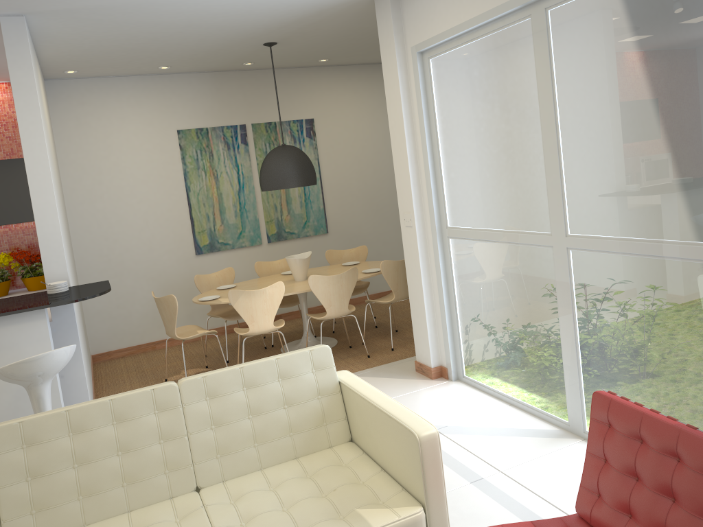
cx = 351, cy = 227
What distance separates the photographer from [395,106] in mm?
4952

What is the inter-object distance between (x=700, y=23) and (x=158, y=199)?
588 cm

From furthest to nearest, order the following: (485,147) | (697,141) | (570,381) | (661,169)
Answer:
(485,147) → (570,381) → (661,169) → (697,141)

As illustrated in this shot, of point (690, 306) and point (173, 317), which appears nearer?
point (690, 306)

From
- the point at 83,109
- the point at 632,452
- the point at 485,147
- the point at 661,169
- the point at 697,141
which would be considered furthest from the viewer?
the point at 83,109

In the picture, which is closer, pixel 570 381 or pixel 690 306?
pixel 690 306

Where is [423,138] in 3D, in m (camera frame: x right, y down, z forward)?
(0.57, -0.71, 4.82)

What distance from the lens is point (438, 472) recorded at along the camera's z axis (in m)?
2.45

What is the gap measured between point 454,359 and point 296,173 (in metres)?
2.42

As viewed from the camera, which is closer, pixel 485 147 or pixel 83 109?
pixel 485 147

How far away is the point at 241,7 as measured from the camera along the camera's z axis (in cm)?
484

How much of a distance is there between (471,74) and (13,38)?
3248mm

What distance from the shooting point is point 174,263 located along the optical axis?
7225 millimetres

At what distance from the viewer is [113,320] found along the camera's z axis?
6976 millimetres

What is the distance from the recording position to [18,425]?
259 centimetres

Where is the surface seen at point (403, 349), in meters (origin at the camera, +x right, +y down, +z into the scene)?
(0.51, 1.21, 6.00)

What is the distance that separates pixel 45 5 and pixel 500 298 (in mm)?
3773

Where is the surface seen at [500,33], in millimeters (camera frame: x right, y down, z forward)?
(953, -1242, 3896)

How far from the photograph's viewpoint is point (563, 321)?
3.75m

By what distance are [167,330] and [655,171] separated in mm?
4426

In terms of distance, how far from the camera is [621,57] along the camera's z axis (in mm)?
3084

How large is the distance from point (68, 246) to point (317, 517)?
416 cm

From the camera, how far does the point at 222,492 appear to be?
2742 millimetres
